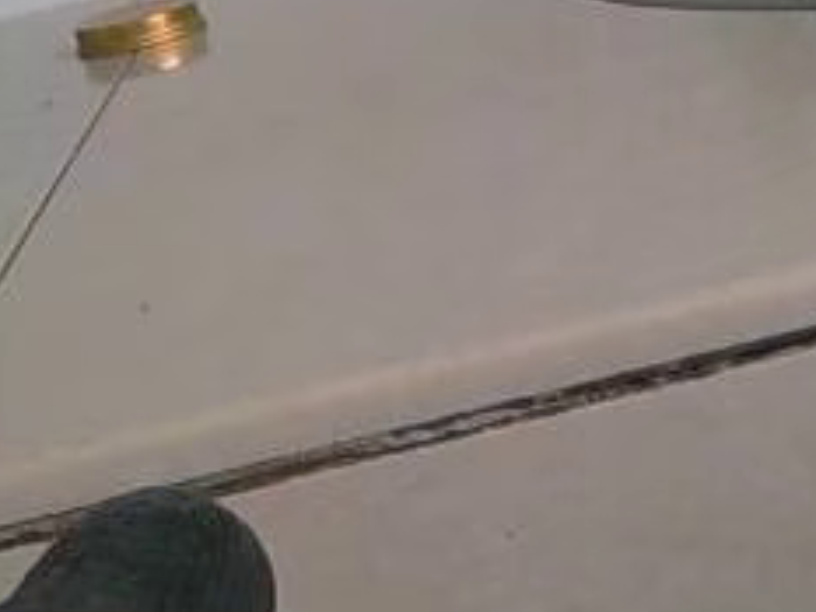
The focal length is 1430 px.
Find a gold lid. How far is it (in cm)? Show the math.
Pixel: (166, 29)
Endpoints: (91, 58), (203, 18)
Span in pixels = sqrt((203 - 91)**2 + (58 - 18)**2) = 119 px
Actual span ~ 4.6 cm
Depth = focal length * actual span / span in pixels = 1430 * 4.6 / 119 = 55.3 cm
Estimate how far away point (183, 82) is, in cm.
46.8
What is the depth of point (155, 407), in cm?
22.0
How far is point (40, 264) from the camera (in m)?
0.306
